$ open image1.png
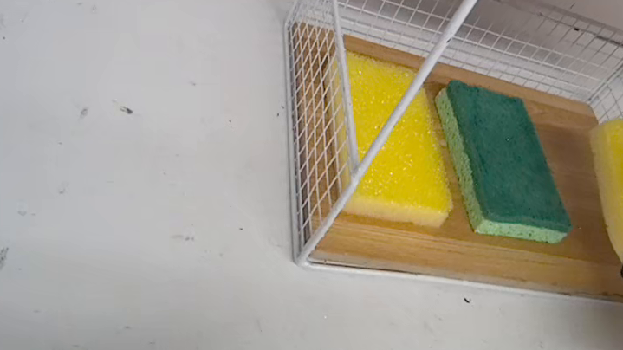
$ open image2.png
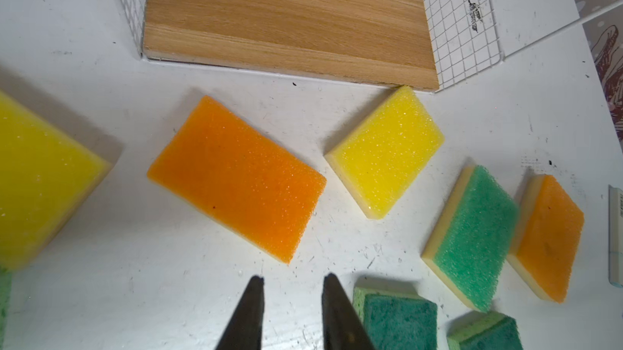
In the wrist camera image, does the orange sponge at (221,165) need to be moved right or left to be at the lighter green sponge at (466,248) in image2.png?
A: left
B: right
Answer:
B
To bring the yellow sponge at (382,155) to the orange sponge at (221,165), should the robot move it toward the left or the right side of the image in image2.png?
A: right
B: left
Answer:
B
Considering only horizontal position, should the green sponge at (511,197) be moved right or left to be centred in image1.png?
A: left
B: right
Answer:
A
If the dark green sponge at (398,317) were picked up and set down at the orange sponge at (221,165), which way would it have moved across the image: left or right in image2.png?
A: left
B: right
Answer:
A
